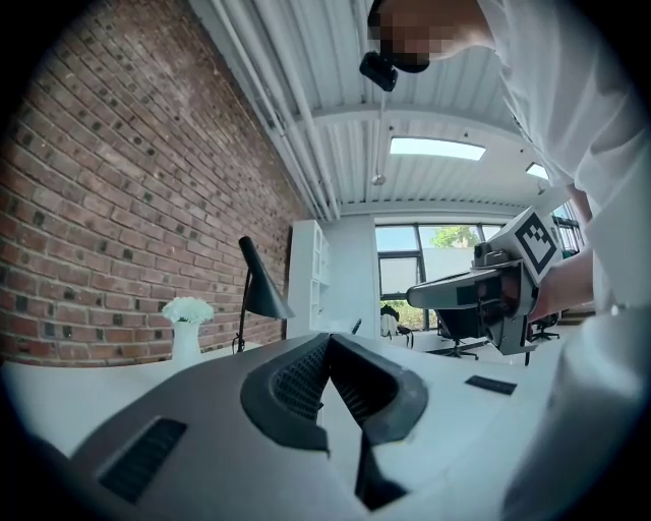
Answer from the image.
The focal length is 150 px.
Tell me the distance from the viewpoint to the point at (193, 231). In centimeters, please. 61.3 centimeters.
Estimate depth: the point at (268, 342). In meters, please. 1.176 meters.
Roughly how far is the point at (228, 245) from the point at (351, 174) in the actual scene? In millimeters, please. 2153 millimeters.
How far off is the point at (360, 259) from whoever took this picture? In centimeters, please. 269.8 centimeters.
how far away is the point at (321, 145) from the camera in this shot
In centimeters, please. 172.9 centimeters.
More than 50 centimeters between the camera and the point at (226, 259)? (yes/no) Yes.
